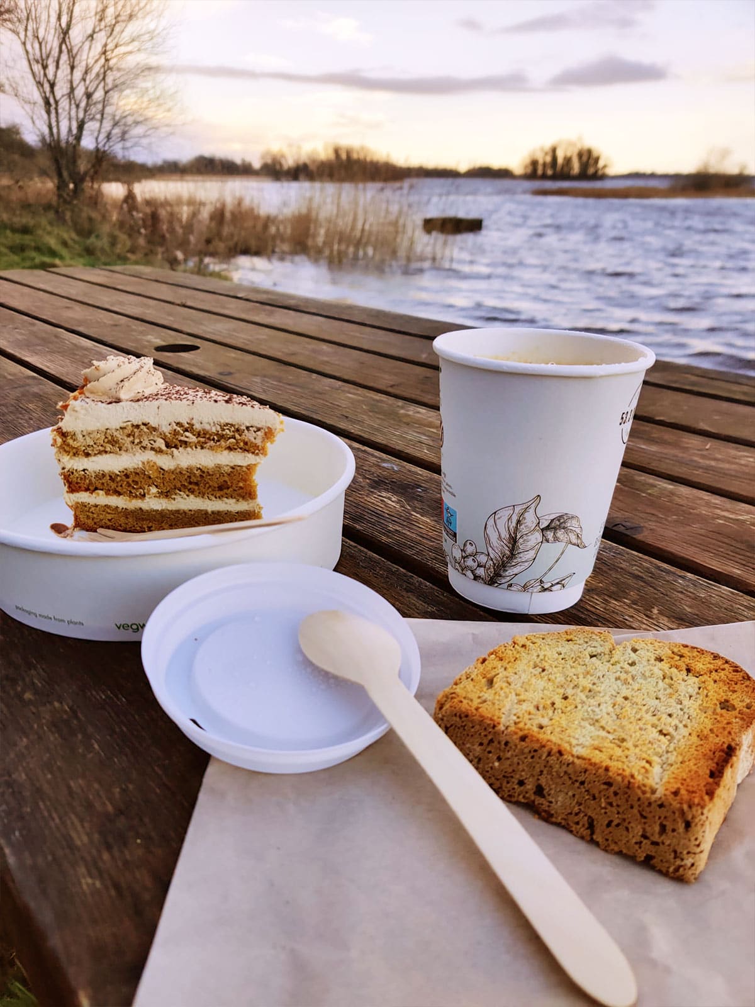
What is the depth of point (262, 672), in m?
0.26
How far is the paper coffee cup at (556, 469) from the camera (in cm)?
31.7
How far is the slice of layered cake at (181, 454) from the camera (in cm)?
39.0
